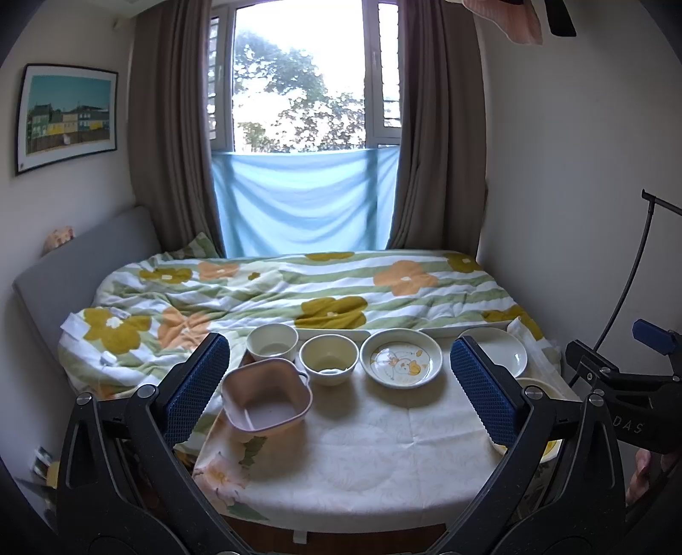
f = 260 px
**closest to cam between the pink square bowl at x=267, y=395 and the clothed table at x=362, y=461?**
the clothed table

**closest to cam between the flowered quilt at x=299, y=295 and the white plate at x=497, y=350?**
the white plate

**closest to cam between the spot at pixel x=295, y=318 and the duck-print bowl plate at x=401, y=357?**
the duck-print bowl plate at x=401, y=357

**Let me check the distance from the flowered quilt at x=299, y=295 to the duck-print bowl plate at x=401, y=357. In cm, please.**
71.3 centimeters

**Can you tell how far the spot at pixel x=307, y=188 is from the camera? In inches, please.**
64.5 inches

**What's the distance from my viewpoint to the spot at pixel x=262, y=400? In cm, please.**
47.6 centimeters

